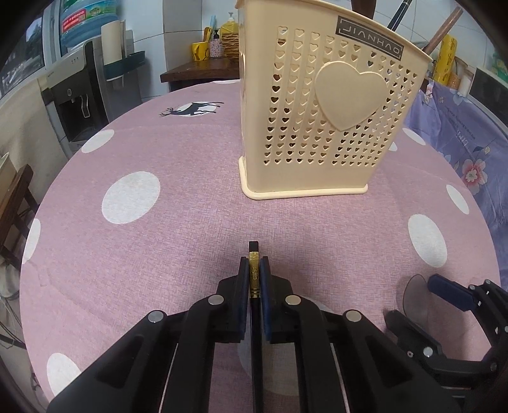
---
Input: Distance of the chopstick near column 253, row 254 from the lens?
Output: About 0.13 m.
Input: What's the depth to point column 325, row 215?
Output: Maybe 0.16 m.
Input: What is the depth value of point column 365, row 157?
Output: Maybe 0.15 m.
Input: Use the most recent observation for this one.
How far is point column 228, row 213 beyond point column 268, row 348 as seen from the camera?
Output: Just about 0.06 m.
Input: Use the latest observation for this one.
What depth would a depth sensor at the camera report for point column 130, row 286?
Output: Close to 0.11 m.
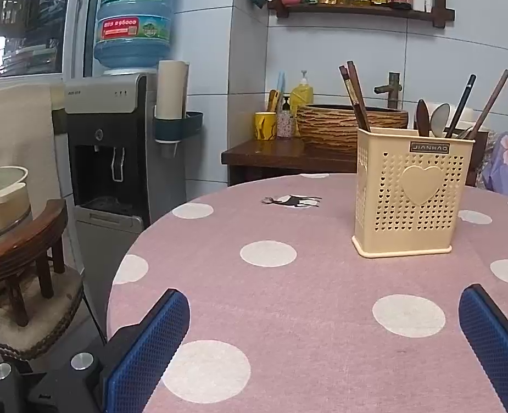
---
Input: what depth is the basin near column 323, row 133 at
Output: Looks like 1.01 m.
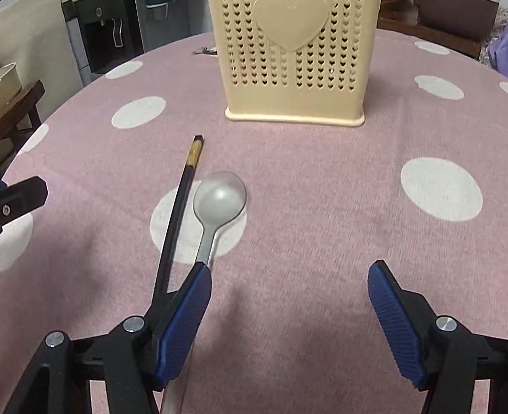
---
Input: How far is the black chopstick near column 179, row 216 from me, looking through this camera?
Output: I'd say 0.20 m.
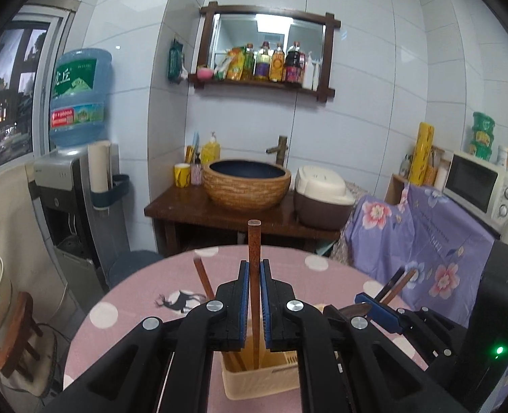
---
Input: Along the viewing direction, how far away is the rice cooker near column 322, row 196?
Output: The camera is 0.68 m from the rice cooker near column 322, row 196.
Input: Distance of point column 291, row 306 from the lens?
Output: The depth is 0.08 m.
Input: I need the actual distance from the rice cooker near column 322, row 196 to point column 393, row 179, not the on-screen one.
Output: They're about 0.79 m apart.
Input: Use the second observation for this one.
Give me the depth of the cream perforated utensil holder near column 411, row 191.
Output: 0.37 m, roughly.
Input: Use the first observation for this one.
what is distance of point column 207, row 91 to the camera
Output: 0.35 m.
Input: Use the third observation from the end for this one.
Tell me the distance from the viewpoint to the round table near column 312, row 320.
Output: It's 0.30 m away.
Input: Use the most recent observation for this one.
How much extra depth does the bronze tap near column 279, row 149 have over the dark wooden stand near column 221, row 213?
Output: 0.21 m farther.
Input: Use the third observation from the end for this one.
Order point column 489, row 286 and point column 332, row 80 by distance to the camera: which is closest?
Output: Point column 489, row 286 is closest.
